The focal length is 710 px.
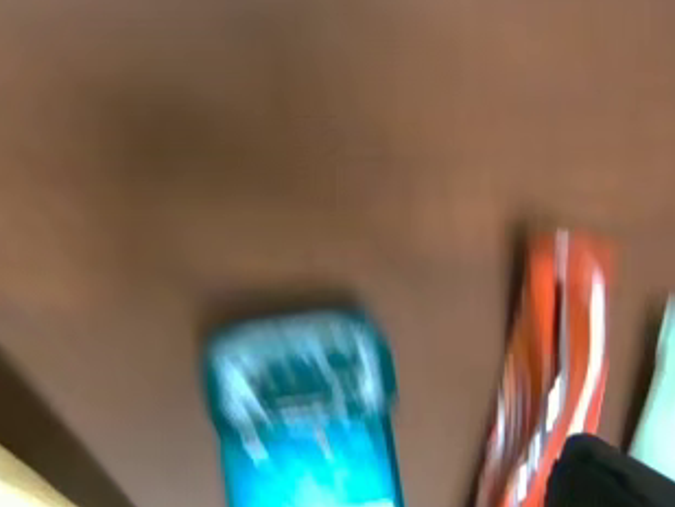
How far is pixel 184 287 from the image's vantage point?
299 millimetres

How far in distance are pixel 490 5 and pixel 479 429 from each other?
0.663ft

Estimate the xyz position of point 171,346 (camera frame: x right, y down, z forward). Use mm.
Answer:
(-70, 39, 293)

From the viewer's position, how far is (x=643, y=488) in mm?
82

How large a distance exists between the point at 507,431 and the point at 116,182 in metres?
0.20

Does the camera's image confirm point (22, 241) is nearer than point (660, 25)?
Yes

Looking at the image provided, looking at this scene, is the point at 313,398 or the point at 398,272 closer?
the point at 313,398

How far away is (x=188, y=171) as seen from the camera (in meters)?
0.31

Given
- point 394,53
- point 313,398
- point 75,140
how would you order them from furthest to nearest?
point 394,53 → point 75,140 → point 313,398

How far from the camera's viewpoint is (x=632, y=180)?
35.4cm

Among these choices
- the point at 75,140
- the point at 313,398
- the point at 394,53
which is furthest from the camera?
the point at 394,53

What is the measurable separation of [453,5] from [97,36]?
17.3 cm

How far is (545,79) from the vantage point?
1.169 ft

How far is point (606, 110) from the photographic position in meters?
0.36

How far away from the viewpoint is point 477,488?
30.8 cm

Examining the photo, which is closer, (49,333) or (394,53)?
(49,333)

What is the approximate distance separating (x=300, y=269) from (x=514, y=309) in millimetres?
96

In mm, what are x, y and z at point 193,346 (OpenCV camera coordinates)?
(-61, 39, 295)

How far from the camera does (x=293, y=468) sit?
0.856 ft

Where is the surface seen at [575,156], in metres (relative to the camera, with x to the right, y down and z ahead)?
(0.109, -0.046, 0.351)

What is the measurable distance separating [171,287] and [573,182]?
0.628 feet

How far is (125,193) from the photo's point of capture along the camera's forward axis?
11.89 inches
